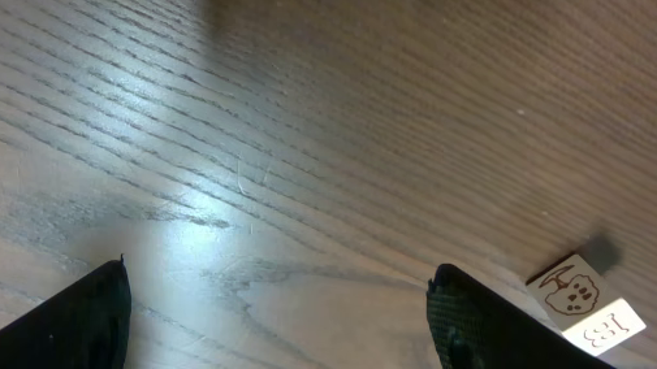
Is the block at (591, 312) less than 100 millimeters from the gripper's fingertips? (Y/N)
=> N.
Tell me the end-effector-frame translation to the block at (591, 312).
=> Right 142 millimeters; down 83 millimeters; forward 65 millimeters.
